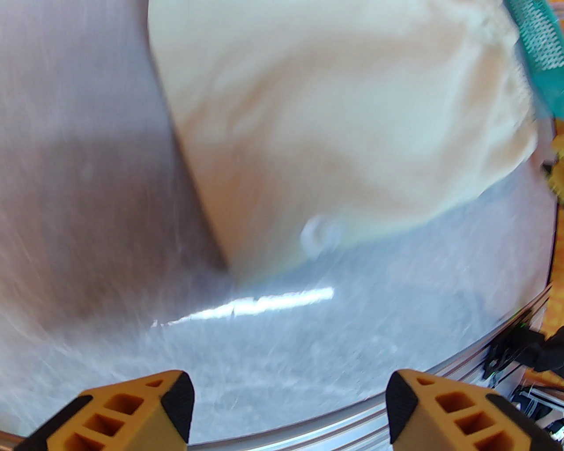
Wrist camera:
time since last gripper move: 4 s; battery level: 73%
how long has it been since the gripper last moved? 4 s
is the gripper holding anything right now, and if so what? no, nothing
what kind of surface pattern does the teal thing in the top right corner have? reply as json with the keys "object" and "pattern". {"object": "teal thing", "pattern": "mesh-like grid of small holes"}
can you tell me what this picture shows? an open gripper with yellow-orange and black fingers is above a shiny grey surface where a cream-coloured fabric item is lying, with part of something teal in the top right corner.
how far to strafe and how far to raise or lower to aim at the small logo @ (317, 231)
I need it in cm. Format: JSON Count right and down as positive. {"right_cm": 2.8, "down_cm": -1.2}
